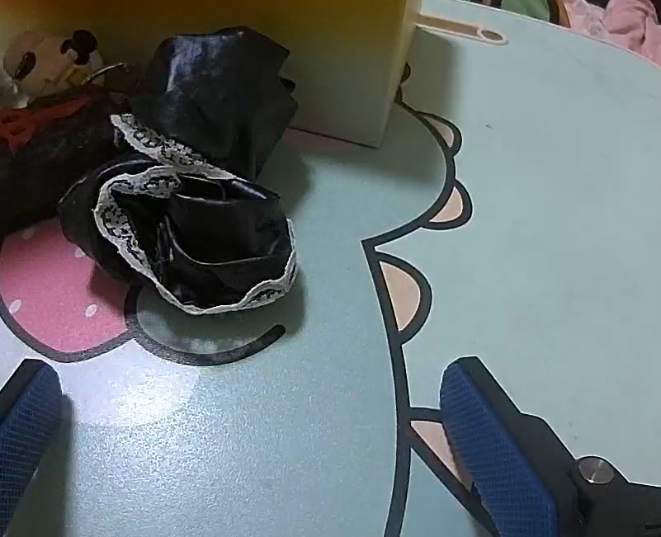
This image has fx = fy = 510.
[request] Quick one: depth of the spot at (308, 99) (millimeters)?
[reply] ~183 millimeters
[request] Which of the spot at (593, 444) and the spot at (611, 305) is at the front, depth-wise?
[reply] the spot at (593, 444)
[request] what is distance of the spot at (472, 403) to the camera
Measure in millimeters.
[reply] ~104 millimeters
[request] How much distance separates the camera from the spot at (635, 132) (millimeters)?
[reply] ~223 millimeters
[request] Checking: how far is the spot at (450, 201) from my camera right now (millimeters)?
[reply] ~184 millimeters
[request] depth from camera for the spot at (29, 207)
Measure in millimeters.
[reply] ~146 millimeters
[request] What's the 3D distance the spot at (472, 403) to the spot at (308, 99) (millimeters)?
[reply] ~128 millimeters
